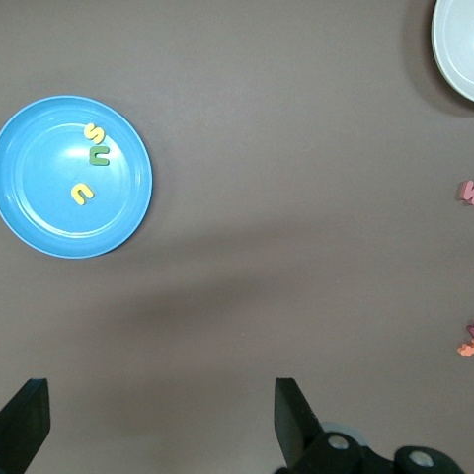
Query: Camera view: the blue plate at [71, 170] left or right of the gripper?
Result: left
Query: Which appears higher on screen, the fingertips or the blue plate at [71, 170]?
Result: the blue plate at [71, 170]
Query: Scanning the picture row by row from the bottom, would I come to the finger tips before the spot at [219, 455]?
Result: no
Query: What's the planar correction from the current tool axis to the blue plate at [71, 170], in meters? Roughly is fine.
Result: left: 0.14, up: 0.12
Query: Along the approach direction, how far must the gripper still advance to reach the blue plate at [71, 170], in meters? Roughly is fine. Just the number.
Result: 0.33
